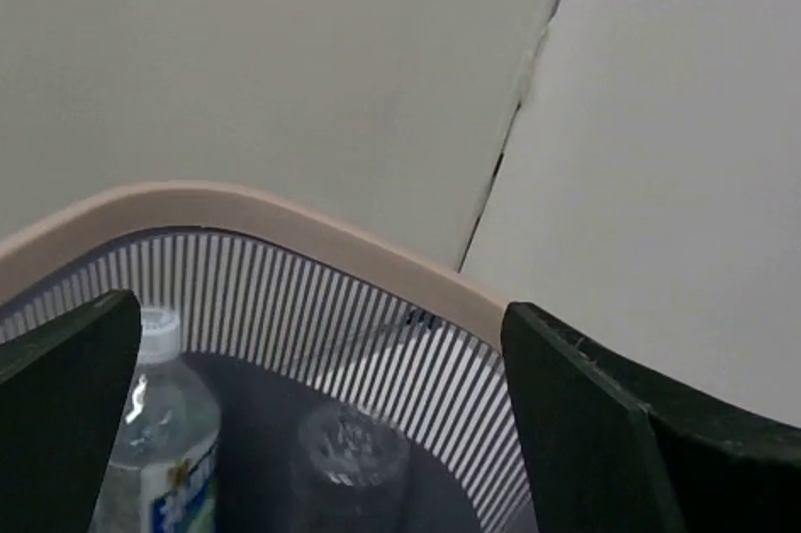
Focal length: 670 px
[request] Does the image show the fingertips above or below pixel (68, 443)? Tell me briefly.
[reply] In the image, the fingertips are above pixel (68, 443).
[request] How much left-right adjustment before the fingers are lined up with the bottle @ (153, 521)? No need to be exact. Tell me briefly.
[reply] Roughly 4 inches left.
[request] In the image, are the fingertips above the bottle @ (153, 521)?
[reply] Yes.
